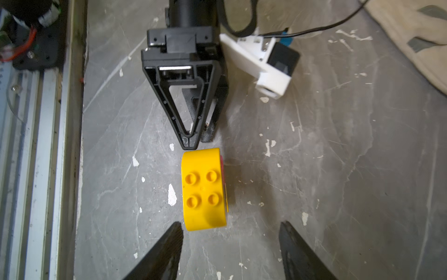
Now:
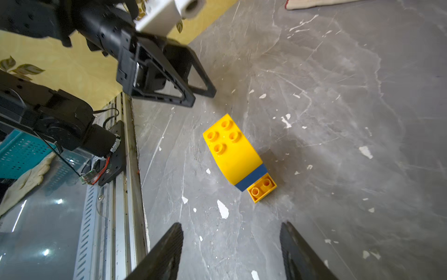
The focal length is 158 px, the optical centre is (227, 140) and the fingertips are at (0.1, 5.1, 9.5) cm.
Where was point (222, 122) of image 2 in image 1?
[209, 171]
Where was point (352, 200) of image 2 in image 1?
[273, 247]
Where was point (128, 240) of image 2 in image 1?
[55, 168]
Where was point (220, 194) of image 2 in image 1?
[174, 180]
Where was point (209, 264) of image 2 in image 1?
[141, 235]
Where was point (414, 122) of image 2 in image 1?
[346, 217]
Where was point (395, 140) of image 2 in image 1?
[326, 222]
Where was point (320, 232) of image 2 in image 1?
[239, 256]
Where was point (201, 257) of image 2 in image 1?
[135, 226]
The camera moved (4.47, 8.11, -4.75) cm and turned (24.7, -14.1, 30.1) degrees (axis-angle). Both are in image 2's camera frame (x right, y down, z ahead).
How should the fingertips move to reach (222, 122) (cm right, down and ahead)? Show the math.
Same point in image 1: (209, 171)
Lens distortion: small
With the camera's turn undone = (209, 171) rotated by (-24.7, 14.1, -30.1) degrees = (290, 247)
Parallax in y = 247 - 122 = 125 px
Pixels from centre = 247 - 140 = 107 px
Depth = (focal length * move down - pixels from centre * move ahead) / parallax = (158 * 8.11 - 107 * (-4.75)) / 125 = (1281.38 - (-508.25)) / 125 = 1789.63 / 125 = 14.3 cm
Right of the camera = (x - centre x) * depth / focal length = (222 - 227) * 14.3 / 158 = -0.5 cm
Down from the camera = (y - centre y) * depth / focal length = (122 - 140) * 14.3 / 158 = -1.6 cm
Offset = (right, down, depth) - fingertips = (-0.5, -1.6, 14.3) - (0.1, 5.1, 9.5) = (-0.6, -6.7, 4.8) cm
Between the fingers? no
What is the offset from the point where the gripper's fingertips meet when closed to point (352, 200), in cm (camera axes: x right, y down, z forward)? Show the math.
Same point in image 1: (273, 247)
Lens distortion: small
With the camera's turn undone = (273, 247) rotated by (-24.7, 14.1, -30.1) degrees = (482, 347)
Parallax in y = 347 - 200 = 147 px
Pixels from centre = 347 - 140 = 207 px
Depth = (focal length * move down - pixels from centre * move ahead) / parallax = (158 * 8.11 - 207 * (-4.75)) / 147 = (1281.38 - (-983.25)) / 147 = 2264.63 / 147 = 15.4 cm
Right of the camera ~ 12.2 cm
Down from the camera ~ 5.5 cm
Offset = (right, down, depth) - fingertips = (12.2, 5.5, 15.4) - (0.1, 5.1, 9.5) = (12.1, 0.4, 5.9) cm
Between the fingers? no
